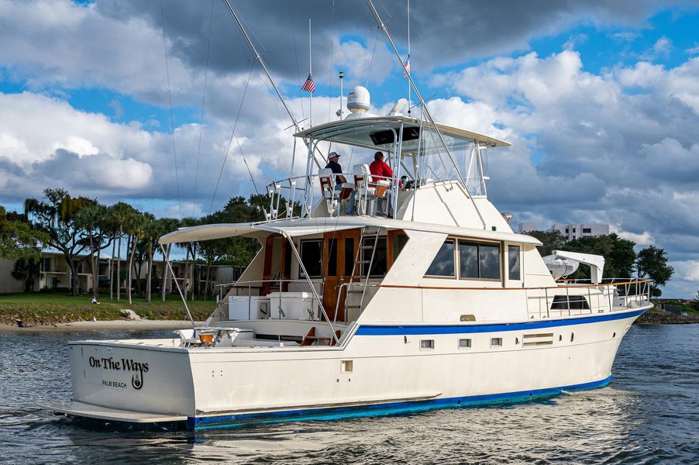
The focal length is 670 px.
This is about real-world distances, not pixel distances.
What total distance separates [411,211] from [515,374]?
3.98 meters

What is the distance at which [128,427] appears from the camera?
10641 millimetres

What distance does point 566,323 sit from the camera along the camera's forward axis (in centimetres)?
1456

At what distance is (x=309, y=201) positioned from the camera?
14734 mm

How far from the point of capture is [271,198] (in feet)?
47.7

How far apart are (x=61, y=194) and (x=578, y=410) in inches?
2155

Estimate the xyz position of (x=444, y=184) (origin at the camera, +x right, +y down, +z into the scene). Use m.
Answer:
(2.02, -1.01, 14.31)

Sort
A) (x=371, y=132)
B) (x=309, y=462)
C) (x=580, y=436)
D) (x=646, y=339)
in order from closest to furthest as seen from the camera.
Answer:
(x=309, y=462)
(x=580, y=436)
(x=371, y=132)
(x=646, y=339)

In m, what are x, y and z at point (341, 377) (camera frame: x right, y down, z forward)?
(-0.14, 2.43, 11.27)

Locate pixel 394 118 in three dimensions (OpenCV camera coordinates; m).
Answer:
(0.92, -2.32, 13.68)

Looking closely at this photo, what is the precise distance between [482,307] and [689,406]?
19.1 feet

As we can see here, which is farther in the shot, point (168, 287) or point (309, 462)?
point (168, 287)

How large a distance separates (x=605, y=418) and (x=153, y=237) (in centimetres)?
4505

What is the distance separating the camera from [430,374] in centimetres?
1238

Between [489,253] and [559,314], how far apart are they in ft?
7.73

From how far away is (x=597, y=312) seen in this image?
15.5 metres

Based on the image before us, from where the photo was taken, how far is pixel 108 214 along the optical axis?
172ft

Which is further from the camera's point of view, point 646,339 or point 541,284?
point 646,339

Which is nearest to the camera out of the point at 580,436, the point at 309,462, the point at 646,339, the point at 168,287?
the point at 309,462

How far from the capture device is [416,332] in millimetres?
12133

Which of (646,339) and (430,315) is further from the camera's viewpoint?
(646,339)

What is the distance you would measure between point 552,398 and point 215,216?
44560 mm

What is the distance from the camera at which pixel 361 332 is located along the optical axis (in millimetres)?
11445
